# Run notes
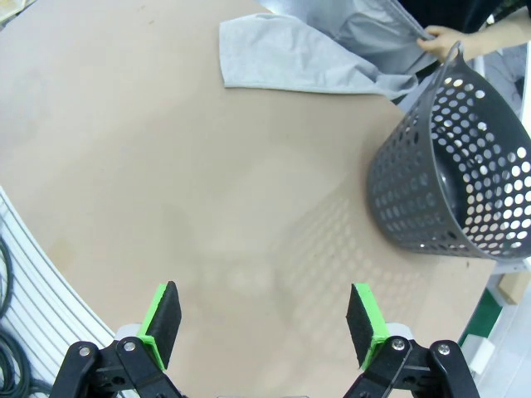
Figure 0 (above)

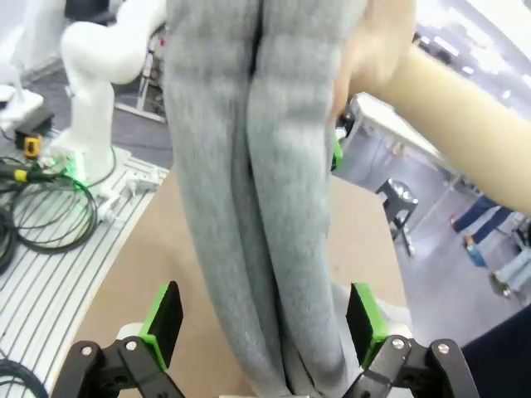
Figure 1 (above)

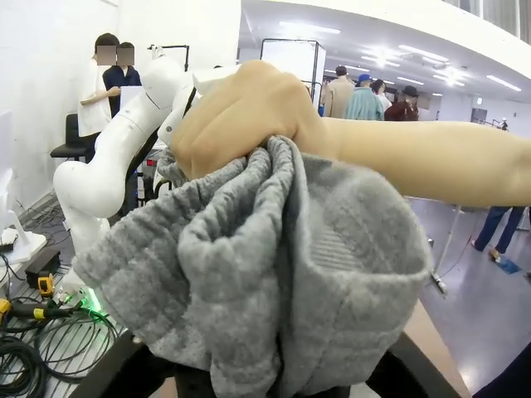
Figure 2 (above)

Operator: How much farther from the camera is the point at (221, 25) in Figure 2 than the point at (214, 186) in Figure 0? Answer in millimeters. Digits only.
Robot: 2927
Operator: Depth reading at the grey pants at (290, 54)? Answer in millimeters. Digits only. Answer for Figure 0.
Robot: 482
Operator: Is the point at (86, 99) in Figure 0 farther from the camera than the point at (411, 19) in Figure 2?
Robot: No
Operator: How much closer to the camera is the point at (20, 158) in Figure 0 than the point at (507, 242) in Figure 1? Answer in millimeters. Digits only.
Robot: 2973
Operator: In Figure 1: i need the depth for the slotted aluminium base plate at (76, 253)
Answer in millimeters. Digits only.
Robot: 558
